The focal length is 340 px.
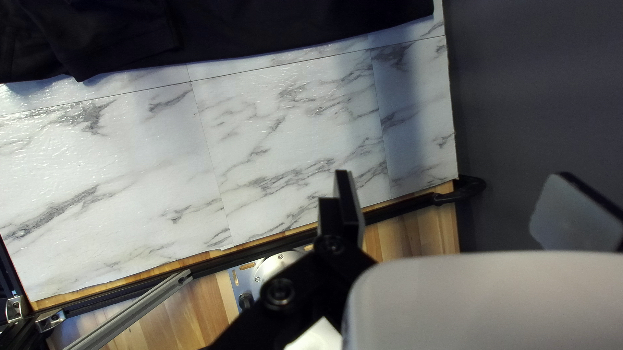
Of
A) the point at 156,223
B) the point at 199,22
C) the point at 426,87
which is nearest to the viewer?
the point at 199,22

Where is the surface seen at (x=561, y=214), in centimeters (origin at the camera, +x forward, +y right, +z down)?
(13.4, 10.2, 1.5)

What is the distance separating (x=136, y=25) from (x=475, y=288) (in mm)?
537

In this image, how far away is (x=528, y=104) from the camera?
55.7cm

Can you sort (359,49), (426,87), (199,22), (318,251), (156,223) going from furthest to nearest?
(426,87) > (359,49) > (156,223) > (199,22) > (318,251)

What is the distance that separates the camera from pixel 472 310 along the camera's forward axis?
0.220ft

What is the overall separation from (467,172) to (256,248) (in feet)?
1.477

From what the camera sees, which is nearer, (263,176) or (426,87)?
(263,176)

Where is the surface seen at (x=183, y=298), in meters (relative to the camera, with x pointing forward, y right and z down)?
(0.578, -0.200, 0.206)

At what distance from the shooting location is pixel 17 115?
1.524 feet

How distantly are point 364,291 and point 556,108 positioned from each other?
59.5cm

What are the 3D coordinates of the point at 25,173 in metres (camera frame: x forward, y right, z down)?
(0.478, -0.387, -0.004)

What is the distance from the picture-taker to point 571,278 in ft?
0.241

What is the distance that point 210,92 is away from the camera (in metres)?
0.530

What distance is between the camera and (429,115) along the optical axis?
646 mm

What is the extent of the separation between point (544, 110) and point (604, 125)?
0.083 m

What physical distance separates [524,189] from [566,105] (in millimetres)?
163

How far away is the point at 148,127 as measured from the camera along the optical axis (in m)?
0.514

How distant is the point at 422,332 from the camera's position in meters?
0.065

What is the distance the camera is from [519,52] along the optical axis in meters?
0.546

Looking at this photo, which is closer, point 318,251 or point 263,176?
point 318,251

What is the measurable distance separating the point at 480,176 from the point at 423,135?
15.2cm

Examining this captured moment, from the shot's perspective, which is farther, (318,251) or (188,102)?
(188,102)
